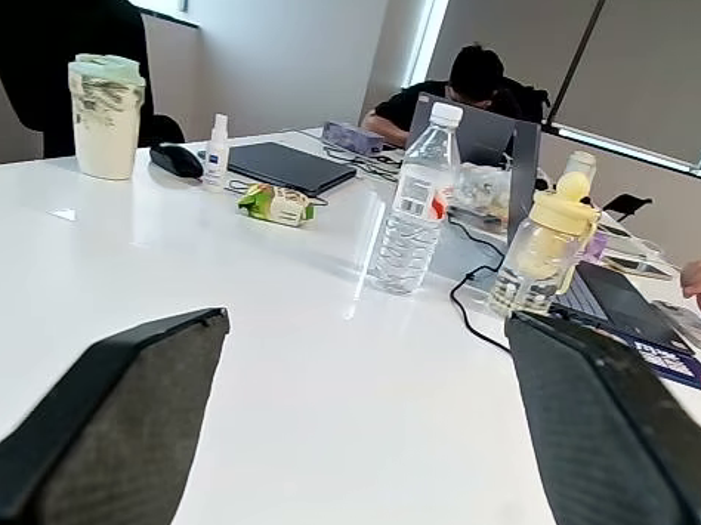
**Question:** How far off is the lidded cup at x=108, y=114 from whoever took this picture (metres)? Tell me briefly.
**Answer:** Around 0.710 m.

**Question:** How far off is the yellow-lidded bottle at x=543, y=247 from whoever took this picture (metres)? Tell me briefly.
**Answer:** Somewhere near 0.602 m.

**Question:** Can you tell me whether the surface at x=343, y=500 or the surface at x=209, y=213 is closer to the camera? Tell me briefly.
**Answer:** The surface at x=343, y=500 is closer.

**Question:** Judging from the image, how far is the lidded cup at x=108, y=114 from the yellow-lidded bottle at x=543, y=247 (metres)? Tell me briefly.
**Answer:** About 0.657 m, straight-line.

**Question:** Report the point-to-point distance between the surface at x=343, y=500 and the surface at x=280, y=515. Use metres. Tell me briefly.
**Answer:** They're about 0.042 m apart.

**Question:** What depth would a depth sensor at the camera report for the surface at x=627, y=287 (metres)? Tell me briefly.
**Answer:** Roughly 0.894 m from the viewpoint.

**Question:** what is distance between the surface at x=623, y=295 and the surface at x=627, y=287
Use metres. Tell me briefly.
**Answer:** Best guess: 0.073 m.

